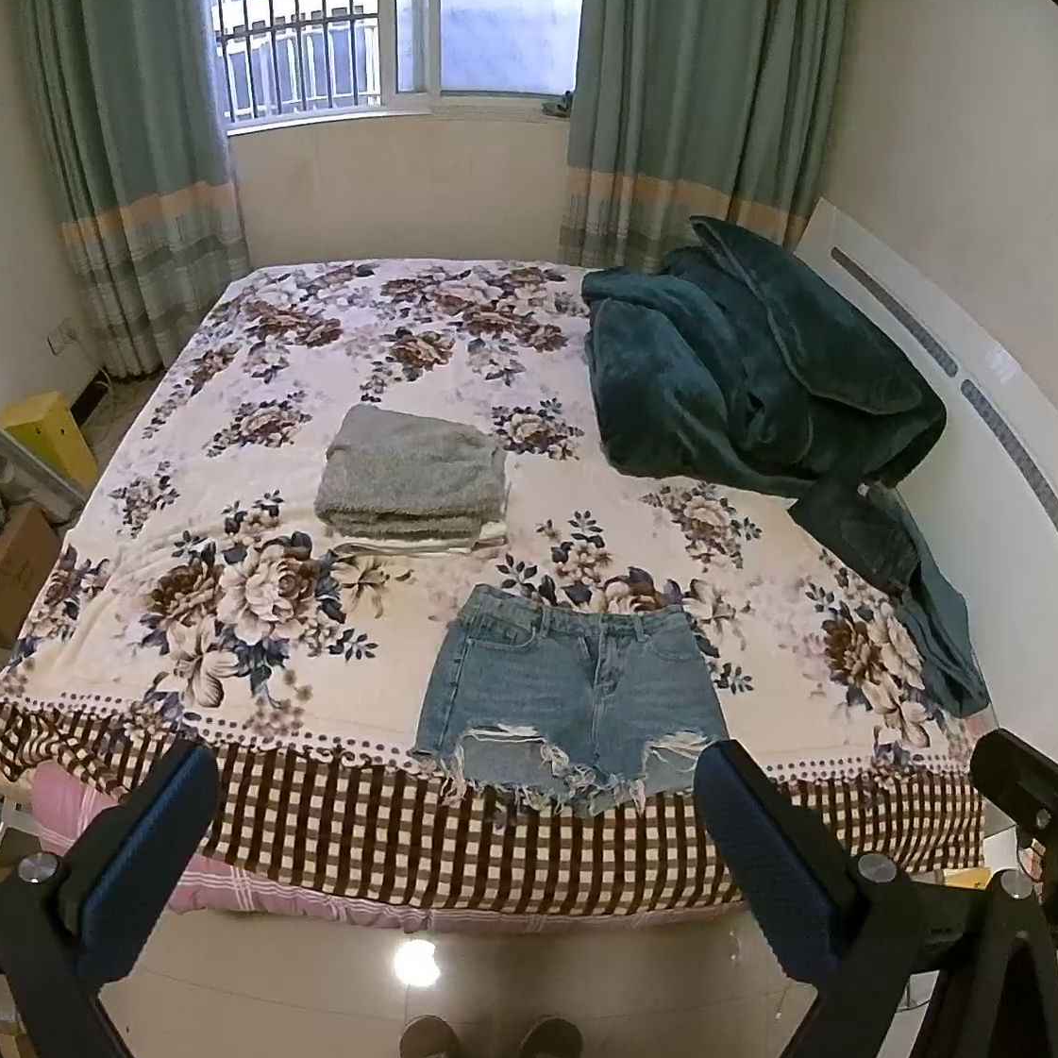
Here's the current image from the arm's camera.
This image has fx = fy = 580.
between the grey-green cloth near (399, 477) and the shorts near (556, 707), the smaller one irl is the grey-green cloth.
The answer for where the grey-green cloth near (399, 477) is vertically in the image relative to the shorts near (556, 707) is up.
